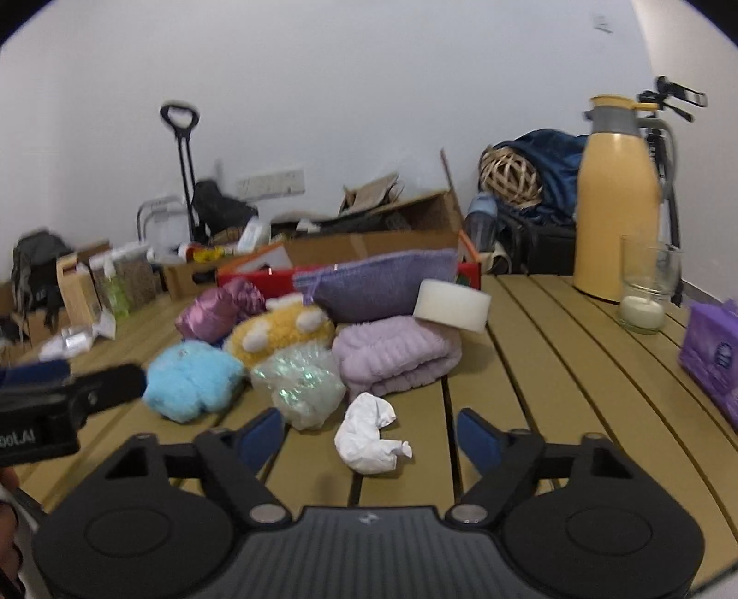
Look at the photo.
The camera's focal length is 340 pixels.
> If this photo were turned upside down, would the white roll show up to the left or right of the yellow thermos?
Right
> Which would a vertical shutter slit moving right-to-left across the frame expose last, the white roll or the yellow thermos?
The white roll
